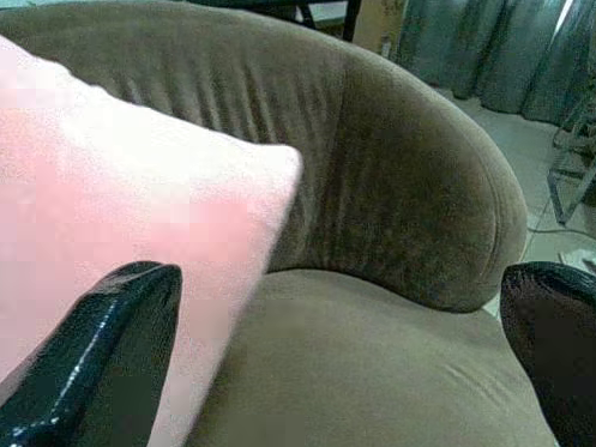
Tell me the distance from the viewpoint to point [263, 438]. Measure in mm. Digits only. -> 507
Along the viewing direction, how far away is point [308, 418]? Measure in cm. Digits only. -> 53.0
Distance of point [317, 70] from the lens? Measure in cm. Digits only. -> 73.2
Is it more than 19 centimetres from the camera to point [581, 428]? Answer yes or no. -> No
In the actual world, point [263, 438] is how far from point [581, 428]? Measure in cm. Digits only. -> 47.6
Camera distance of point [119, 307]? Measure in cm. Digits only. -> 7.5
